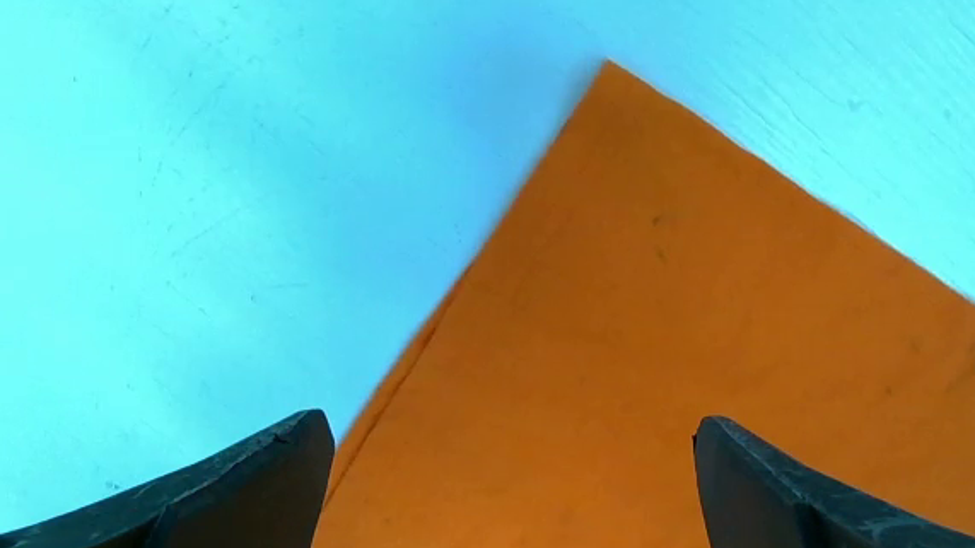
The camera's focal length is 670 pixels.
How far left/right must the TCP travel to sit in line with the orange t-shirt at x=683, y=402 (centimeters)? Probably 6.7 centimeters right.
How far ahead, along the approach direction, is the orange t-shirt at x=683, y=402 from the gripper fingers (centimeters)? Around 8.0 centimeters to go.
